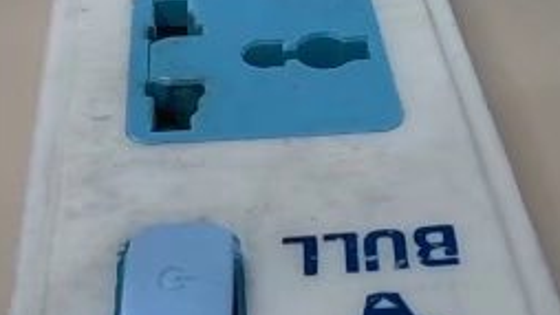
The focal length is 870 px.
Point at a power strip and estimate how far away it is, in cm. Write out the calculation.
Location: (281, 164)
Opposite edges: (16, 279), (486, 107)
Apparent size = √((486 - 16)² + (279 - 107)²) = 500 px
True size ≈ 5.5 cm
Distance = focal length · true size / apparent size = 870 · 5.5 / 500 = 9.6 cm
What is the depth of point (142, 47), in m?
0.11
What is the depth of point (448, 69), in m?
0.10
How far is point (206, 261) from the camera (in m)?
0.08
